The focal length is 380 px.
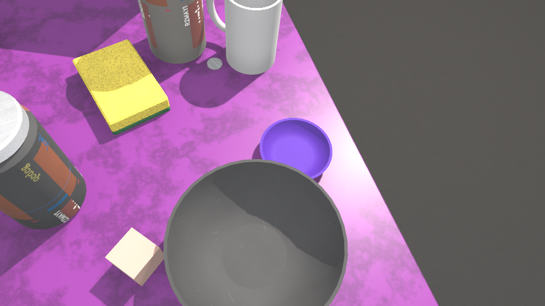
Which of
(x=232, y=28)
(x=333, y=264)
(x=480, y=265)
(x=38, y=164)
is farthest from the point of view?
(x=480, y=265)

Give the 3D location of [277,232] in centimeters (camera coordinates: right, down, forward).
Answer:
(0.5, 8.4, 39.7)

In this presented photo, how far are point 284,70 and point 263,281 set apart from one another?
0.28m

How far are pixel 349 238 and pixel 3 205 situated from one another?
1.061ft

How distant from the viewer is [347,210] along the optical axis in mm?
421

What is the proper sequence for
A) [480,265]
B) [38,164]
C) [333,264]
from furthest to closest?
[480,265] > [333,264] > [38,164]

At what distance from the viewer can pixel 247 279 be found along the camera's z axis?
1.219ft

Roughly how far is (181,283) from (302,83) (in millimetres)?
294

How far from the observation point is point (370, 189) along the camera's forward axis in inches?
17.18

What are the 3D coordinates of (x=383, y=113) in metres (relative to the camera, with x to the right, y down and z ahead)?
(0.376, -0.135, 1.288)

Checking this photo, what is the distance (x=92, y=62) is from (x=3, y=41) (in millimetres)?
142

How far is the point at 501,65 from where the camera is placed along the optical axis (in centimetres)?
144.9

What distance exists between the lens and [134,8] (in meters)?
0.55

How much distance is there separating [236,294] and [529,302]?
1011 mm

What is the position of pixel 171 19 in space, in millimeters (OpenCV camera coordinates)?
(-114, -152, 432)

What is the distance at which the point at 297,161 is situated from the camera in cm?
44.1

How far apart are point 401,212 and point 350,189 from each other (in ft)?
2.46

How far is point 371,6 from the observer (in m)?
1.55

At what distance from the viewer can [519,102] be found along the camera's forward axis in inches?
53.72

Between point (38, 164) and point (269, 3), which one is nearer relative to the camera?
point (38, 164)

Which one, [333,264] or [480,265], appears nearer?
[333,264]

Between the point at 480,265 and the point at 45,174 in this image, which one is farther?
the point at 480,265

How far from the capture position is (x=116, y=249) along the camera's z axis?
34.6cm
